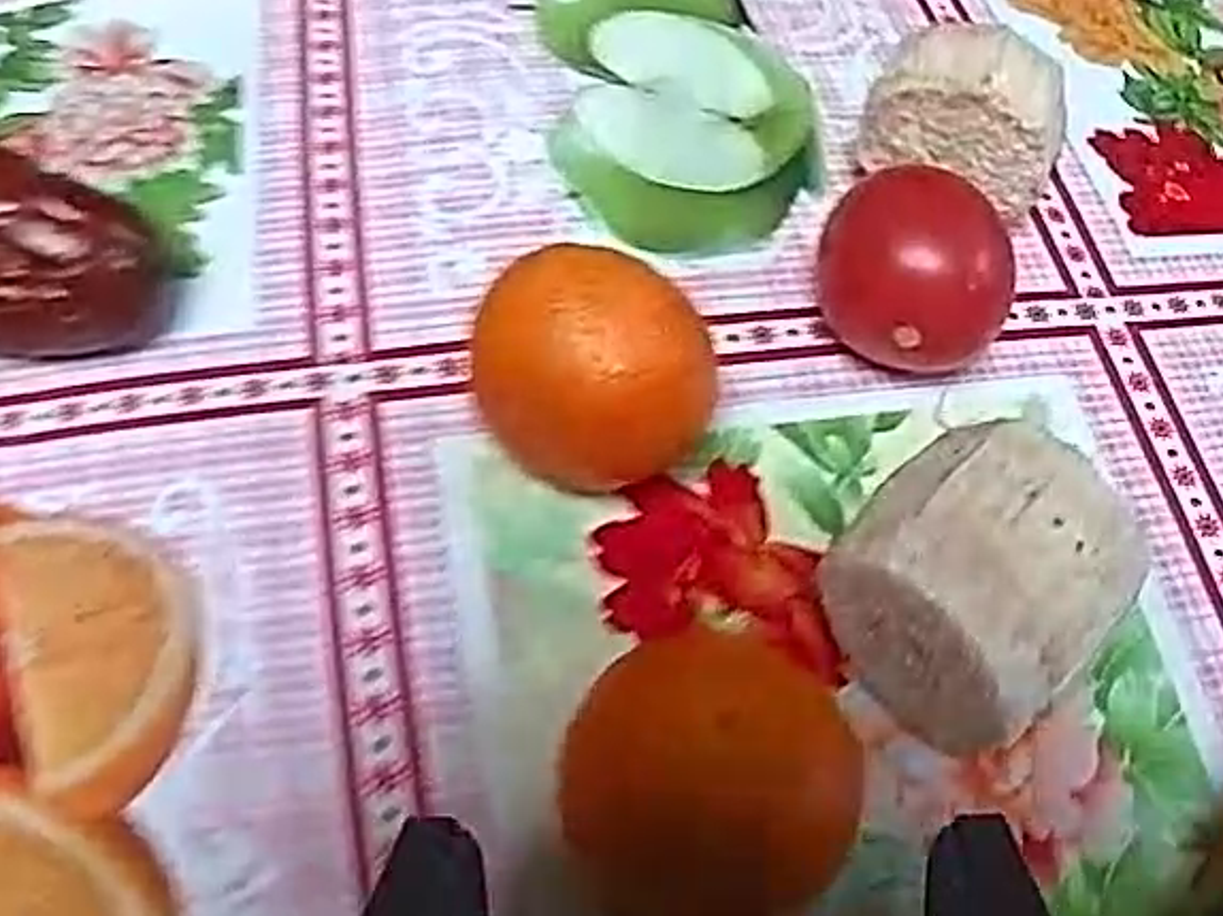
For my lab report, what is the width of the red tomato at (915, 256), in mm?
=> 29
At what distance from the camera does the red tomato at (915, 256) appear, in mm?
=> 181
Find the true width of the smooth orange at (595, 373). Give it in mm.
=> 31
